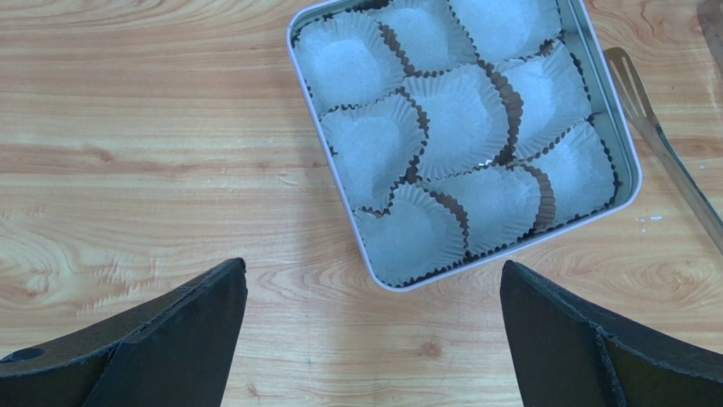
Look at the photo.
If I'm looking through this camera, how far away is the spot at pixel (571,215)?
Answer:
30.6 cm
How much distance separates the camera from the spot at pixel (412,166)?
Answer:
30.1 cm
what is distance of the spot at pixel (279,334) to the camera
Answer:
32.8 cm
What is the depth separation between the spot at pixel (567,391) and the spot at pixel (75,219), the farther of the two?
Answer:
23.2 cm
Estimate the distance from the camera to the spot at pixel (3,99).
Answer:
32.7 cm
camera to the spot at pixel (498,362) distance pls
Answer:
33.2 cm
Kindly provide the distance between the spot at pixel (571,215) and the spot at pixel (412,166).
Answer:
11.4 cm
